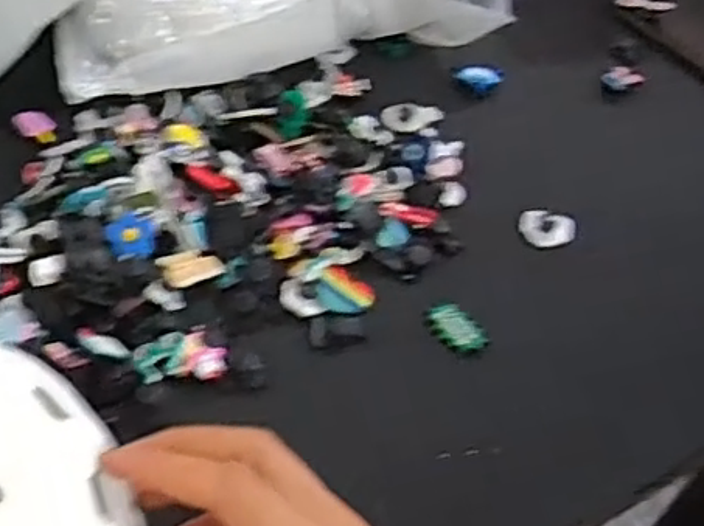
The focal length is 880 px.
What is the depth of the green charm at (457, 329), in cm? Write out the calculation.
Opposite edges: (434, 306), (480, 352)
Actual size ~ 3.4 cm
Apparent size = sqrt((480 - 434)**2 + (352 - 306)**2) = 65 px
Depth = focal length * actual size / apparent size = 880 * 3.4 / 65 = 46.0 cm
